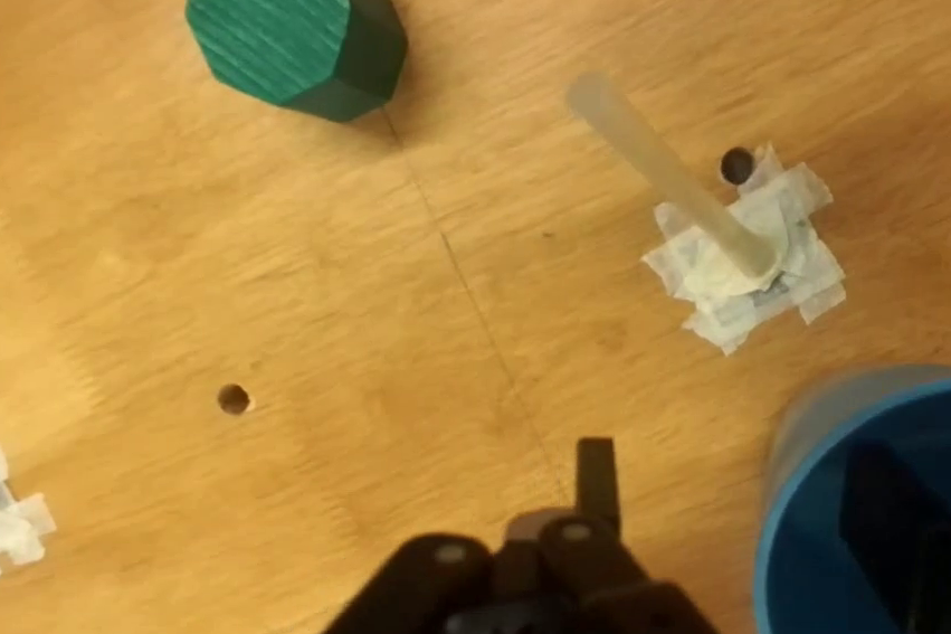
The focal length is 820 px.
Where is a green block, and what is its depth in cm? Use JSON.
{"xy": [302, 44], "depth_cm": 18.2}
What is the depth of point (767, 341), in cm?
22.0
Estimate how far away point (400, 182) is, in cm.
22.4
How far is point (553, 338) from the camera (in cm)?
22.7
